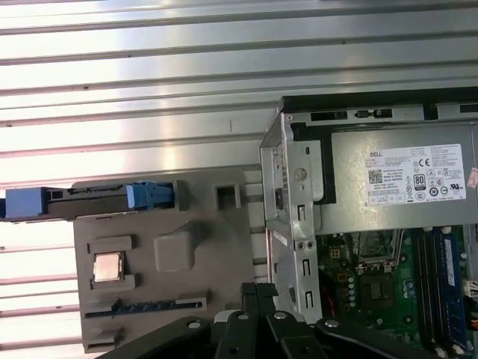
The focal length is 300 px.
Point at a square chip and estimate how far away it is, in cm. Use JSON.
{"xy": [377, 286], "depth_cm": 35.9}
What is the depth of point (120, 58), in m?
0.384
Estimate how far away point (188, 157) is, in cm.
38.0
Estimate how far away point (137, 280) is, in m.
0.363
